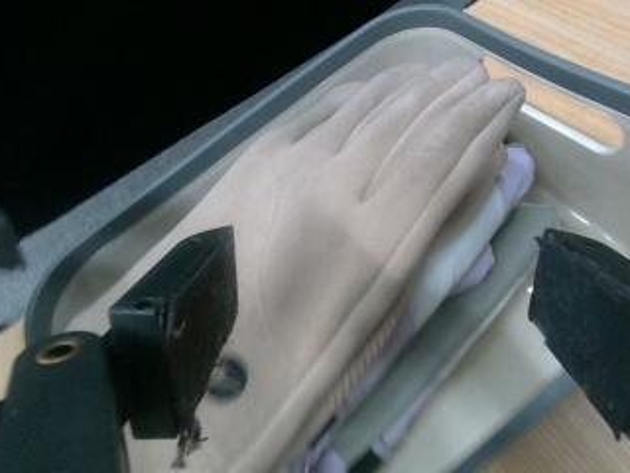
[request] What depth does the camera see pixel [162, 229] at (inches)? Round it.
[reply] 9 in
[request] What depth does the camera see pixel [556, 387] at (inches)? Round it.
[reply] 5 in
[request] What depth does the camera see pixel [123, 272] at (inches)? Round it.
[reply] 9 in
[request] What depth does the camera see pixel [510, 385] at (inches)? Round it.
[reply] 8 in
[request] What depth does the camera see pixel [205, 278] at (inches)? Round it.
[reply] 3 in
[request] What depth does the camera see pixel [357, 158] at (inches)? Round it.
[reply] 6 in
